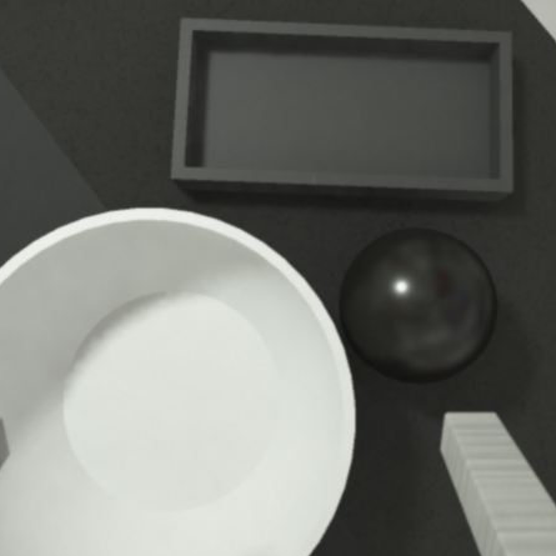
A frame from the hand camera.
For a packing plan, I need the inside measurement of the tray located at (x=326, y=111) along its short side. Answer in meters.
0.06 m.

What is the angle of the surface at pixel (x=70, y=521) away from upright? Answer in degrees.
35°.

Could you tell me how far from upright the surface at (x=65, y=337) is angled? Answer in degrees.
43°.

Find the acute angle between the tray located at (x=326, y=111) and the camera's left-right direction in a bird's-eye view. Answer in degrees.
2°.

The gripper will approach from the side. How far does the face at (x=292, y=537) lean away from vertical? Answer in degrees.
9°.

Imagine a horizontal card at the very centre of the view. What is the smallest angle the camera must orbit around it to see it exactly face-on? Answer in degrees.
5°.

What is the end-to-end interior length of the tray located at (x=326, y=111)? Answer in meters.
0.13 m.

